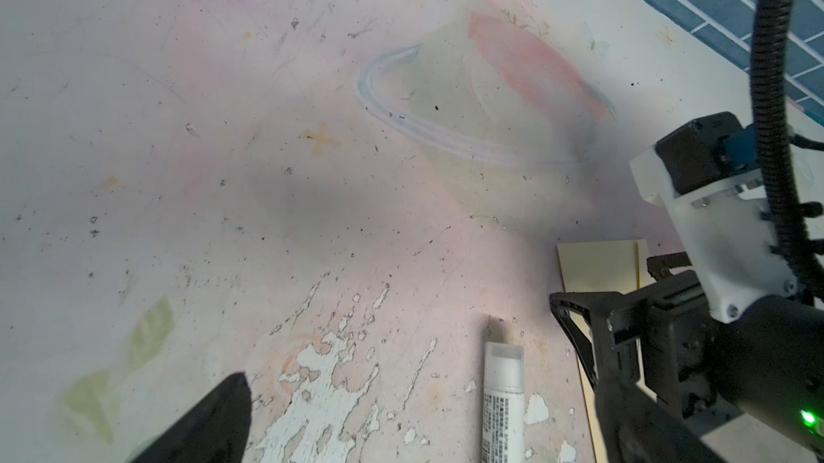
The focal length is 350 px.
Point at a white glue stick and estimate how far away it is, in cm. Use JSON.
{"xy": [505, 357], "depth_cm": 22.6}
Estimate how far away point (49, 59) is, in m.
0.195
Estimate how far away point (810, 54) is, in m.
0.509
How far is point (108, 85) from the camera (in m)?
0.202
